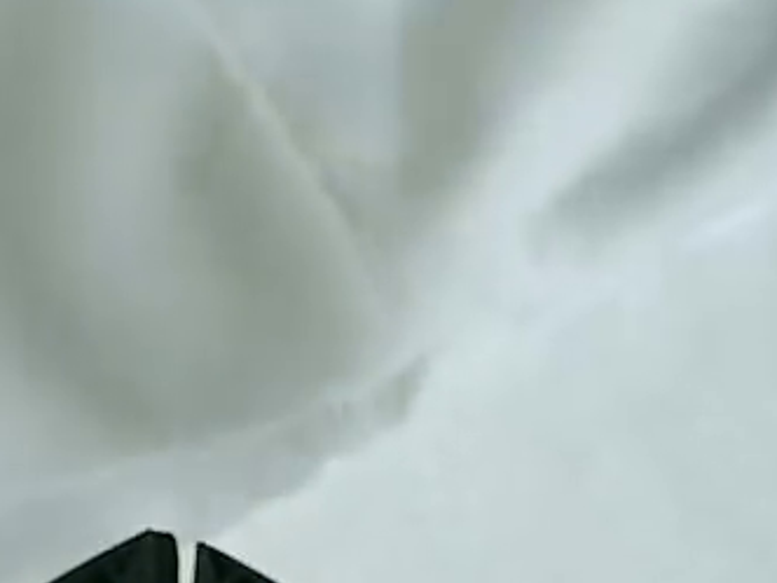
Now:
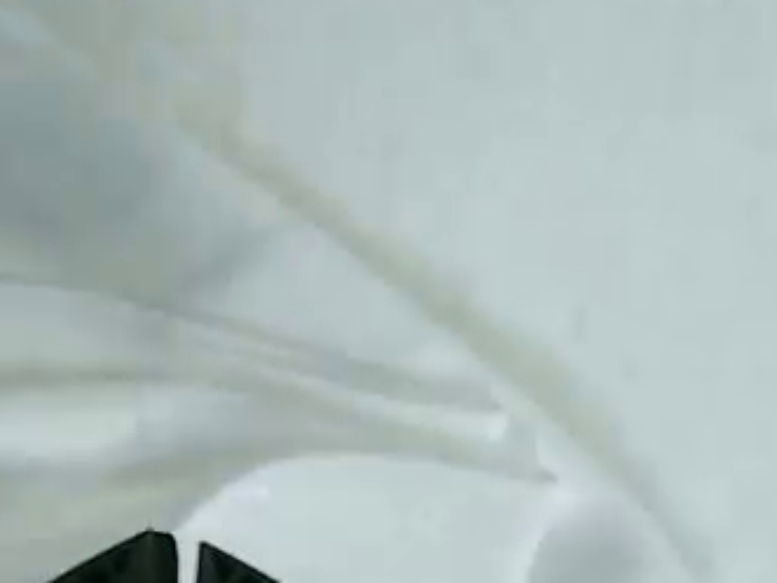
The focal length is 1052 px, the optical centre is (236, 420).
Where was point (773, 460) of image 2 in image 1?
out of view
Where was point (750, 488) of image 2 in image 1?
out of view
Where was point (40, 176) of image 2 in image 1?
out of view
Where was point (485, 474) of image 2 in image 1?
out of view
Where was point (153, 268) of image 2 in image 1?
out of view
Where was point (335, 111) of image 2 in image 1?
out of view
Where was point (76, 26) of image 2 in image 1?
out of view
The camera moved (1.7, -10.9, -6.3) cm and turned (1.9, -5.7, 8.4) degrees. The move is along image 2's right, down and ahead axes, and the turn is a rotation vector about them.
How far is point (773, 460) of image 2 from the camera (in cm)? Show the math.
Match in image 1: out of view, so can't triangulate
Depth by eye: about 16.9 cm
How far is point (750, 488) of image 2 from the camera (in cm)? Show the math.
Match in image 1: out of view, so can't triangulate
Depth by eye: about 17.0 cm
